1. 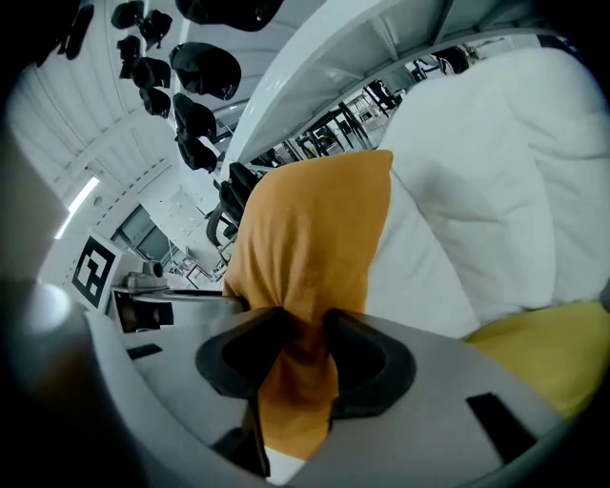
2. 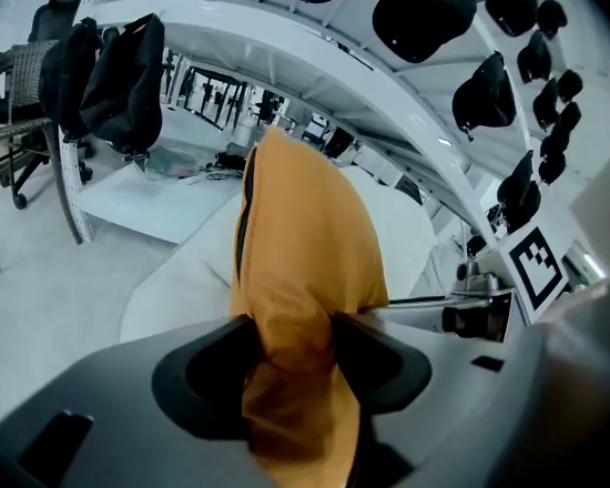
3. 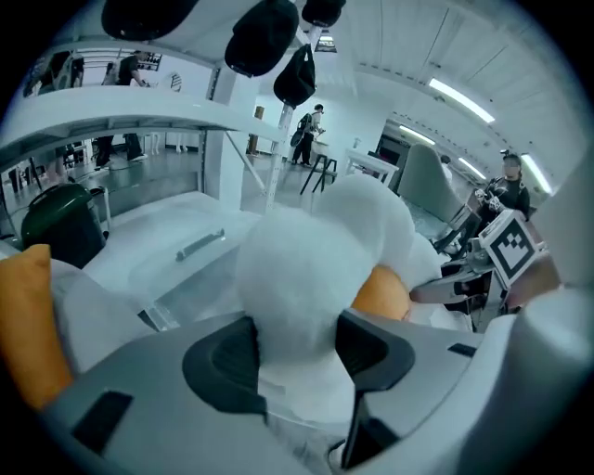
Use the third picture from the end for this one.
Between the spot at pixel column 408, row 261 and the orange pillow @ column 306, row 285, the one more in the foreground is the orange pillow @ column 306, row 285.
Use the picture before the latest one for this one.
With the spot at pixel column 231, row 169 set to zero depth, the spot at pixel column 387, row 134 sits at -12 cm.
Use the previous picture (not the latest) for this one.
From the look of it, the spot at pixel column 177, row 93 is 50 cm from the camera.
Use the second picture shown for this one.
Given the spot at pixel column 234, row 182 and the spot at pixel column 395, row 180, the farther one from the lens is the spot at pixel column 395, row 180.
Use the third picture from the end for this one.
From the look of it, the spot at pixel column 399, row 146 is 18 cm from the camera.
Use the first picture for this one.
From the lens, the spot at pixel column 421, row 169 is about 16 cm away.
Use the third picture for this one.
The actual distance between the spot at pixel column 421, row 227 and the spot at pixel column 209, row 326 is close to 78 cm.
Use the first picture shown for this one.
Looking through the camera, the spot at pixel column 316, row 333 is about 9 cm away.
